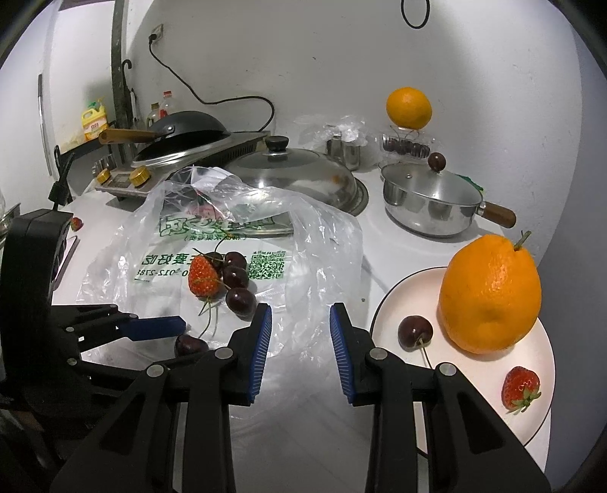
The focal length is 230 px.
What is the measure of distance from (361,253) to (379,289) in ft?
0.198

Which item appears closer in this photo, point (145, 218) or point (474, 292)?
point (474, 292)

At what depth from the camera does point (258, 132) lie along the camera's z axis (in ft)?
1.984

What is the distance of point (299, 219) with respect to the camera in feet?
0.769

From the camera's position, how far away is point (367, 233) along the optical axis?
31.3cm

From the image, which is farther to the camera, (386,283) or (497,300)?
(386,283)

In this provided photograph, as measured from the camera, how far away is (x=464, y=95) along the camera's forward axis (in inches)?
14.61

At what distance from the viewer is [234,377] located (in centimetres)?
7.0

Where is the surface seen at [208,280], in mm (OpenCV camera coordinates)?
(-87, 30, 209)

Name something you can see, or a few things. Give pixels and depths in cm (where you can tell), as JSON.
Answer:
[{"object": "cooker", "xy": [122, 179], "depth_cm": 38.1}, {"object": "small strawberry", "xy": [76, 224]}, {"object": "glass pot lid", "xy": [296, 174]}, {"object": "cherry", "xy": [414, 332], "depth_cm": 15.0}, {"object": "white plate", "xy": [398, 299], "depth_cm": 18.1}]

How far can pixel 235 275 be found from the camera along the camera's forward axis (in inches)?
8.30

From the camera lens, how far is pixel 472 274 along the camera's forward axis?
0.423 ft

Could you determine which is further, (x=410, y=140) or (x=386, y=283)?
(x=410, y=140)

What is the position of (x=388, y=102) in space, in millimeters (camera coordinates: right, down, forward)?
(174, -288, 375)

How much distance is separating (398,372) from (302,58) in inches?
27.78

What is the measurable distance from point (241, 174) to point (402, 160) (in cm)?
31.4

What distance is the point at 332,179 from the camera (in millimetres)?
362

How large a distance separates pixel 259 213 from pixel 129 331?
0.609 ft
